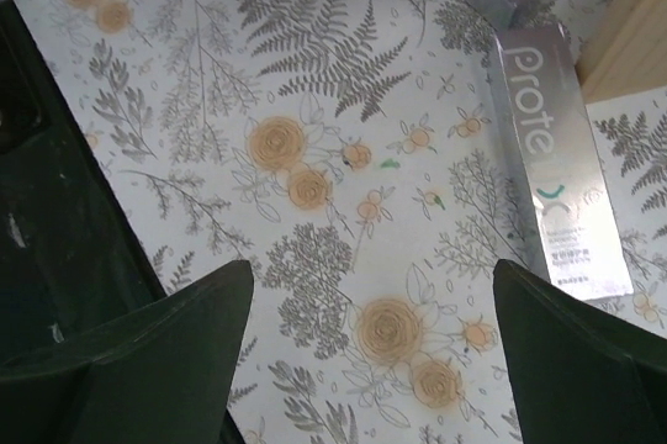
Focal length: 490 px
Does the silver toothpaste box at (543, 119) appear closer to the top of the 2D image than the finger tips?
yes
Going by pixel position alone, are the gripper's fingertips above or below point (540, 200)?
below
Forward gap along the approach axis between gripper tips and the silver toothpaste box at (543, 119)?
14.2 centimetres
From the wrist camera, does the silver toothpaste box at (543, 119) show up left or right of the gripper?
right
